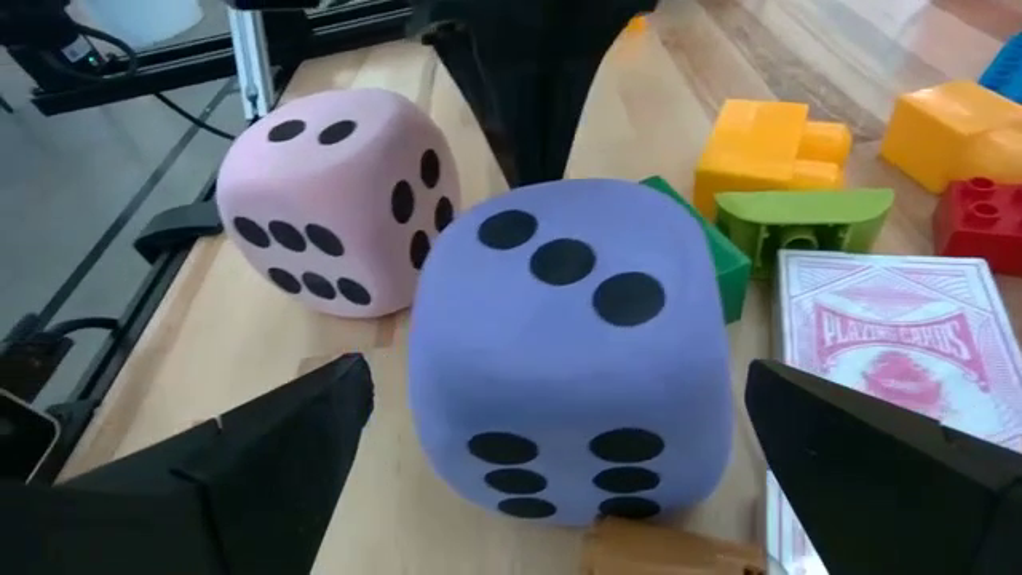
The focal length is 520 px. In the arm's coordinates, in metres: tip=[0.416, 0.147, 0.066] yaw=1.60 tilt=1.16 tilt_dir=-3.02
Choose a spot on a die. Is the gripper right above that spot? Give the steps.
Die: pixel (569, 380)
Where the gripper would land: (561, 379)
Offset right in the picture ≈ 0.002 m
Offset up in the picture ≈ -0.004 m
Picture right, in the arm's axes = (cos(yaw), sin(yaw)) = (cos(1.60), sin(1.60)) = (-0.029, 1.000)
Picture up, in the arm's axes = (-sin(yaw), cos(yaw)) = (-1.000, -0.029)
Move = offset right × picture right + offset up × picture up = 0.002 × (-0.029, 1.000) + (-0.004) × (-1.000, -0.029) = (0.004, 0.002) m
Target = tip + move = (0.416, 0.147) + (0.004, 0.002) = (0.420, 0.149) m
Length of the move = √(0.004² + 0.002²) = 0.004 m
Lined up (within 0.02 m)? 0.004 < 0.02, so yes
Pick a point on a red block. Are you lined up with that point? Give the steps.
Red block: pixel (978, 216)
Where the gripper would land: (561, 379)
Offset right in the picture ≈ 0.153 m
Offset up in the picture ≈ 0.090 m
Picture right, in the arm's axes = (cos(yaw), sin(yaw)) = (cos(1.60), sin(1.60)) = (-0.029, 1.000)
Picture up, in the arm's axes = (-sin(yaw), cos(yaw)) = (-1.000, -0.029)
Move = offset right × picture right + offset up × picture up = 0.153 × (-0.029, 1.000) + 0.090 × (-1.000, -0.029) = (-0.094, 0.150) m
Target = tip + move = (0.416, 0.147) + (-0.094, 0.150) = (0.322, 0.297) m
Length of the move = √((-0.094)² + 0.150²) = 0.177 m
Lined up (within 0.02 m)? 0.177 ≥ 0.02, so no
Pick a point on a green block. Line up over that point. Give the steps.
Green block: pixel (732, 264)
Where the gripper would land: (561, 379)
Offset right in the picture ≈ 0.059 m
Offset up in the picture ≈ 0.074 m
Picture right, in the arm's axes = (cos(yaw), sin(yaw)) = (cos(1.60), sin(1.60)) = (-0.029, 1.000)
Picture up, in the arm's axes = (-sin(yaw), cos(yaw)) = (-1.000, -0.029)
Move = offset right × picture right + offset up × picture up = 0.059 × (-0.029, 1.000) + 0.074 × (-1.000, -0.029) = (-0.076, 0.057) m
Target = tip + move = (0.416, 0.147) + (-0.076, 0.057) = (0.340, 0.204) m
Length of the move = √((-0.076)² + 0.057²) = 0.095 m
Lined up before moving (within 0.02 m)? 0.095 ≥ 0.02, so no
